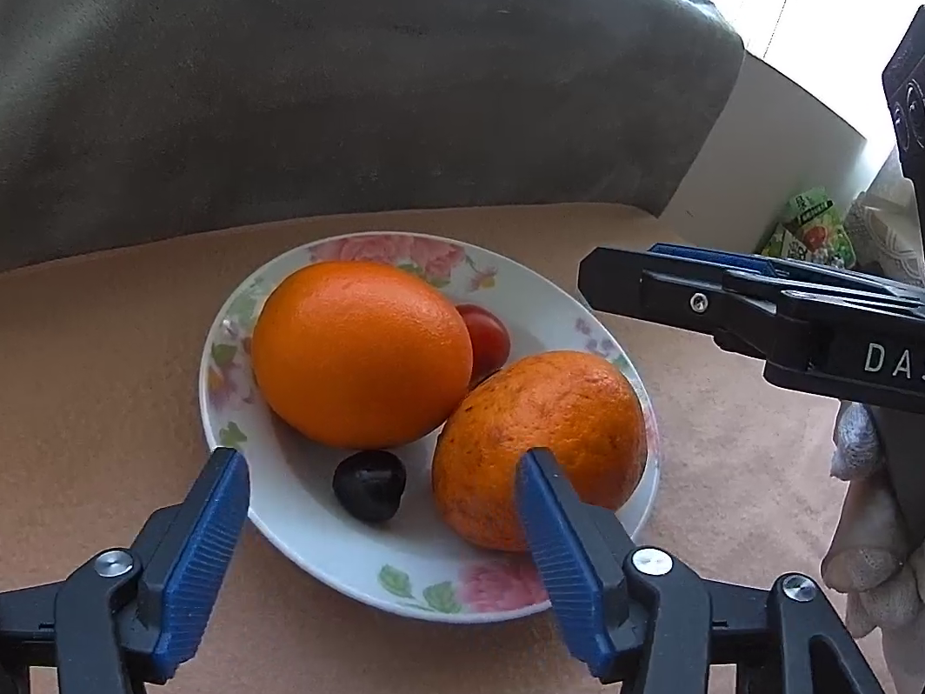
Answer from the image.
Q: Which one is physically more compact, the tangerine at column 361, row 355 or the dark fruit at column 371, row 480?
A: The dark fruit.
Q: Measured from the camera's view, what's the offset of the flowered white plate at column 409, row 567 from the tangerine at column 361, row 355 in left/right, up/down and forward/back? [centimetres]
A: Right by 1.5 centimeters, down by 6.4 centimeters and back by 1.0 centimeters.
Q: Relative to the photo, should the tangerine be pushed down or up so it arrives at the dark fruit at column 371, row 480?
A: Down.
